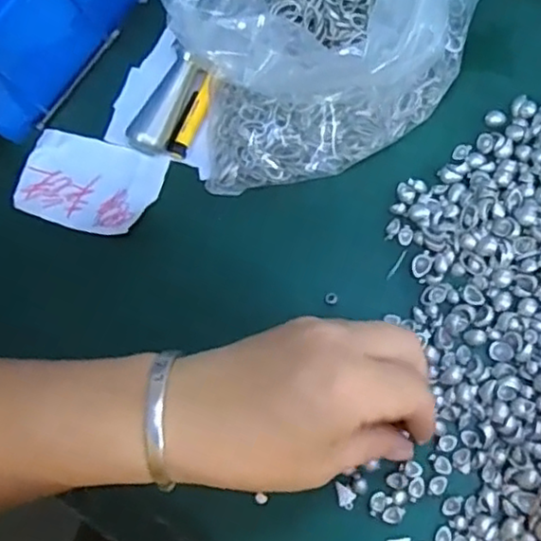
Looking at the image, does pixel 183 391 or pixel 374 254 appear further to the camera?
pixel 374 254

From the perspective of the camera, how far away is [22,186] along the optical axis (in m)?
0.38

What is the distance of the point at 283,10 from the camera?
33.8 cm

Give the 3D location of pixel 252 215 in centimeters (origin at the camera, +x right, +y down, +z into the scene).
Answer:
(-0.9, -3.1, 36.1)

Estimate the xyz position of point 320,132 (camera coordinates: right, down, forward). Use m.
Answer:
(0.028, -0.075, 0.341)

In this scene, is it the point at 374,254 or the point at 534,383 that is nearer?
the point at 534,383

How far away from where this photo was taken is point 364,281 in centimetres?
33.9

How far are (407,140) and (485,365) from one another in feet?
0.43

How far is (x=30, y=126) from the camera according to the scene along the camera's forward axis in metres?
0.38

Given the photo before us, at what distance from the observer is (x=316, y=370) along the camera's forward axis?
9.70 inches

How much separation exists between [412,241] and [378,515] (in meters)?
0.14

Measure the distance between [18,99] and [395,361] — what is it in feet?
0.83

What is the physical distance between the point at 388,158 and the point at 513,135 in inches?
2.77

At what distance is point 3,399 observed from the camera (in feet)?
0.90

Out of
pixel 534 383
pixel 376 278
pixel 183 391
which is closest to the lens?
pixel 183 391

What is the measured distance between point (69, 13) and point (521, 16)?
0.26 m

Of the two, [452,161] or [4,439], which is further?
[452,161]

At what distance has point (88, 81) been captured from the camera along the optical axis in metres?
0.39

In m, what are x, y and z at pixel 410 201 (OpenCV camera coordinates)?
(0.077, -0.038, 0.337)

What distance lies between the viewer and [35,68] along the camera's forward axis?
14.49 inches

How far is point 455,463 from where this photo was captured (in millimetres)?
308

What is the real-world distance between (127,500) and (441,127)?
0.26m

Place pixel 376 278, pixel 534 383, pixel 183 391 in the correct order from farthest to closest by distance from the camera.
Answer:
pixel 376 278 → pixel 534 383 → pixel 183 391
